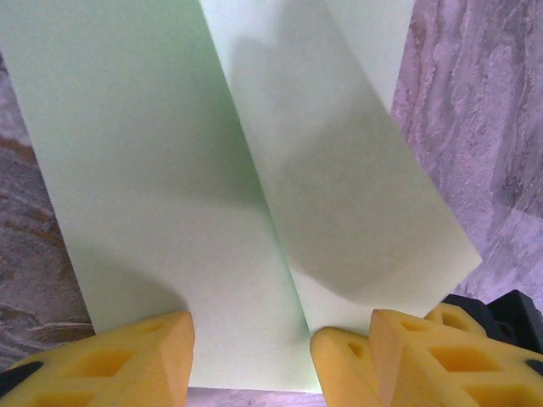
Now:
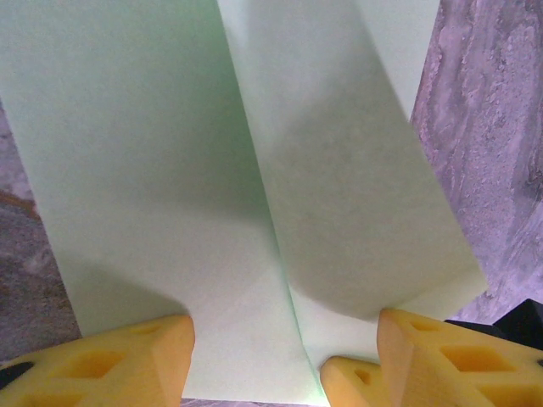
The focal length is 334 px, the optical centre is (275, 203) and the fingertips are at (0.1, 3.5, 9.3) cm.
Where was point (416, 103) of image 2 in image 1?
[413, 109]
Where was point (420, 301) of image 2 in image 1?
[413, 282]
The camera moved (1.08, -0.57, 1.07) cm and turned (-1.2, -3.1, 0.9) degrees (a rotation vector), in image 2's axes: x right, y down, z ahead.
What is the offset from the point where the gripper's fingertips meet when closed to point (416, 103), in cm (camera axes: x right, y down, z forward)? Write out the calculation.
Same point in image 1: (413, 109)
Lens distortion: small
With the camera's turn undone = (413, 109) rotated by (1.2, 3.1, -0.9) degrees = (434, 97)
Disparity in x = 434 - 416 = 18 px
Pixels from centre = 434 - 275 = 159 px
Depth = (focal length * move right - pixels from centre * move ahead) / disparity = (334 * 1.08 - 159 * 1.07) / 18 = (360.72 - 170.13) / 18 = 190.59 / 18 = 10.6 cm
Right of the camera = (x - centre x) * depth / focal length = (416 - 275) * 10.6 / 334 = 4.5 cm
Down from the camera = (y - centre y) * depth / focal length = (103 - 203) * 10.6 / 334 = -3.2 cm
From the fingertips = (right, down, depth) - fingertips = (4.5, -3.2, 10.6) - (0.1, 3.5, 9.3) = (4.4, -6.7, 1.3) cm
Between the fingers? no
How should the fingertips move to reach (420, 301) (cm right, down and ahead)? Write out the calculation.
Same point in image 1: (413, 282)
Lens distortion: small
With the camera's turn undone = (413, 282) rotated by (1.2, 3.1, -0.9) degrees = (435, 274)
Disparity in y = 274 - 301 = -27 px
Pixels from centre = 274 - 203 = 71 px
Depth = (focal length * move down - pixels from centre * move ahead) / disparity = (334 * (-0.57) - 71 * 1.07) / (-27) = (-190.38 - 75.97) / (-27) = -266.35 / (-27) = 9.9 cm
Right of the camera = (x - centre x) * depth / focal length = (420 - 275) * 9.9 / 334 = 4.3 cm
Down from the camera = (y - centre y) * depth / focal length = (301 - 203) * 9.9 / 334 = 2.9 cm
From the fingertips = (right, down, depth) - fingertips = (4.3, 2.9, 9.9) - (0.1, 3.5, 9.3) = (4.2, -0.6, 0.6) cm
Between the fingers? maybe
